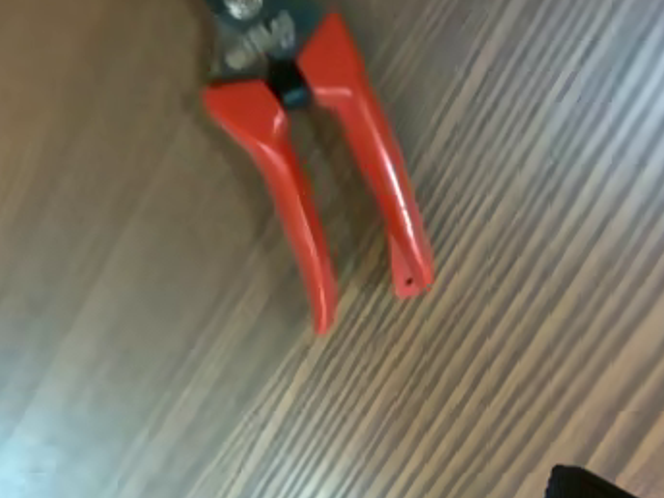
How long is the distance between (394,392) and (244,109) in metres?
0.126

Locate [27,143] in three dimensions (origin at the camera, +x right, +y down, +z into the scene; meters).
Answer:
(-0.109, -0.038, 0.212)

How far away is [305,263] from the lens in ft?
0.729

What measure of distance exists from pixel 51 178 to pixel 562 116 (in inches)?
7.27

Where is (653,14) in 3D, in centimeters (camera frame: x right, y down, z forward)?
(10.8, -8.0, 23.3)

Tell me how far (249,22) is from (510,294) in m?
0.139

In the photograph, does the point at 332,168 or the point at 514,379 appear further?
the point at 514,379

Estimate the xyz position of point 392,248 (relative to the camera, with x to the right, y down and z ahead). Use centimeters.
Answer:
(2.0, 0.0, 22.7)

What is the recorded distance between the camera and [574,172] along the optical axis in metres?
0.243

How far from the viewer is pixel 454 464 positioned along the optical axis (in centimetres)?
26.5

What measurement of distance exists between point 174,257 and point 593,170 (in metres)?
0.156

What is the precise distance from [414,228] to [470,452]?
0.338 feet

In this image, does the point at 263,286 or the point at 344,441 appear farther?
the point at 344,441

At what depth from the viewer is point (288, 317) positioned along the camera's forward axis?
241mm

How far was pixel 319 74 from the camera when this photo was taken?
0.206 meters

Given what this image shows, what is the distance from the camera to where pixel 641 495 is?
0.921ft

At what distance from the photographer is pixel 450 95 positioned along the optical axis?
0.230 meters

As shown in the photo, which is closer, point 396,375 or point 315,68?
point 315,68

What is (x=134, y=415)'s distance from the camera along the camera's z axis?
24.2cm

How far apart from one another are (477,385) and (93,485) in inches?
6.37

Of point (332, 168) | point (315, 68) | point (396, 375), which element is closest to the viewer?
point (315, 68)

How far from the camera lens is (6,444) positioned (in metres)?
0.237

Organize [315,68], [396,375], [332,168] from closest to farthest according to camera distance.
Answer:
[315,68] < [332,168] < [396,375]
